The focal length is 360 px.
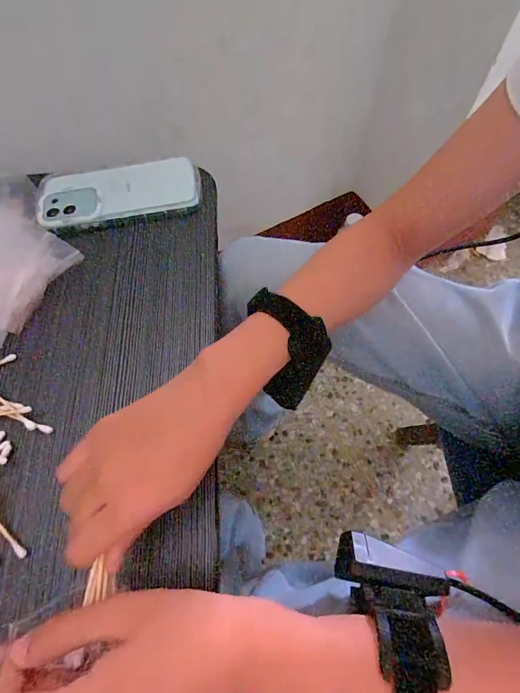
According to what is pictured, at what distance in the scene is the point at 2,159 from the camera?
0.388 meters

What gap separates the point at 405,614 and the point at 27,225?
0.446 meters

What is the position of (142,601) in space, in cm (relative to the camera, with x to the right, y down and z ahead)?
(-6.3, 13.7, 19.5)

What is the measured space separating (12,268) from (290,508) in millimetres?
606

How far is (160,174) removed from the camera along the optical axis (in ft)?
1.247

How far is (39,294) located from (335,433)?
0.610 m

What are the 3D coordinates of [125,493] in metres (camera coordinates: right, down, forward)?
(-0.077, 0.084, 0.207)

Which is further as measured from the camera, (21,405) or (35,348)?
(35,348)

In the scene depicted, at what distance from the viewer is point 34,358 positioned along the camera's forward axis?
322mm

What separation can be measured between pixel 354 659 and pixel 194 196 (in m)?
0.393

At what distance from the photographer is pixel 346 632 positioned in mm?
211

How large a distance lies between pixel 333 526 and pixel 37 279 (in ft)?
2.099

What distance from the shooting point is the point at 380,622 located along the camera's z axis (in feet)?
0.714

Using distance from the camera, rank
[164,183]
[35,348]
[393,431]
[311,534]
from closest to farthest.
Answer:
[35,348]
[164,183]
[311,534]
[393,431]

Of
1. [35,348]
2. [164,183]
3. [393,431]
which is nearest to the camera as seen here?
[35,348]

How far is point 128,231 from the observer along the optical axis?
369 millimetres

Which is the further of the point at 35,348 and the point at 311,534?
the point at 311,534

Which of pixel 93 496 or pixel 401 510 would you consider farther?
pixel 401 510

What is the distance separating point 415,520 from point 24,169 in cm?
81.5

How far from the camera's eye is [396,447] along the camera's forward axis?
2.445 ft

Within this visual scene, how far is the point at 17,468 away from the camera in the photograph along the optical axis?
278mm

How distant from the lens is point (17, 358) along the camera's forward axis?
1.040 ft

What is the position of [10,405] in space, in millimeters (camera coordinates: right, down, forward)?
(-201, 48, 293)
